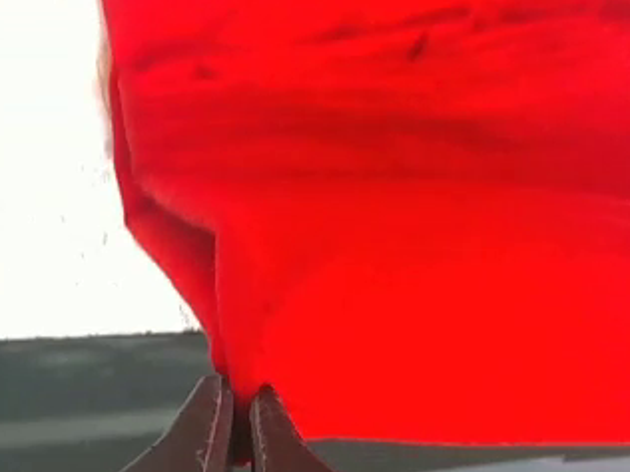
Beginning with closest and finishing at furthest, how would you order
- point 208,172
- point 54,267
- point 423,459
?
point 208,172, point 54,267, point 423,459

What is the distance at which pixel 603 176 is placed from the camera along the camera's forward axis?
29.9 centimetres

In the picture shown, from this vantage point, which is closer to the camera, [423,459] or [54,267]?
[54,267]

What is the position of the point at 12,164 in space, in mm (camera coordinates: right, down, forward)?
(-100, -24, 254)

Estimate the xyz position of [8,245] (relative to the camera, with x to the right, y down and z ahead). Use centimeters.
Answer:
(-11.0, 0.3, 27.2)

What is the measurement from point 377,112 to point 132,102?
3.16 inches

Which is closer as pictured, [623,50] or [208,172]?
[208,172]

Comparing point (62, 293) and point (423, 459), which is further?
point (423, 459)

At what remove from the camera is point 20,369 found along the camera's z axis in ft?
1.010

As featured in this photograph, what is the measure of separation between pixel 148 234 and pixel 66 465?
153 millimetres

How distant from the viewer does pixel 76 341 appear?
0.309 meters

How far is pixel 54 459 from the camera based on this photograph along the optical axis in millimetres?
347

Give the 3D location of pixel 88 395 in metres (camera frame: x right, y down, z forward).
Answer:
(-0.099, 0.069, 0.329)

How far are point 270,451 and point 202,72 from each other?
0.166 metres

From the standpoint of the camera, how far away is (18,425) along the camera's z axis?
0.327 meters

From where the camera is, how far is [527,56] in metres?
0.277

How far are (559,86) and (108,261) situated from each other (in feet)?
0.567

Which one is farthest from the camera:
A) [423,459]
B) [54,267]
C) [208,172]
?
[423,459]

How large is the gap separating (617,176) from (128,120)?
0.582 feet

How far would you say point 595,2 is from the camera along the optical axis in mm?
280

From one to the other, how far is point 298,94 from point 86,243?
0.095 metres

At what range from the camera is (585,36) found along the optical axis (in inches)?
11.13

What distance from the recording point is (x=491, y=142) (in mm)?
282
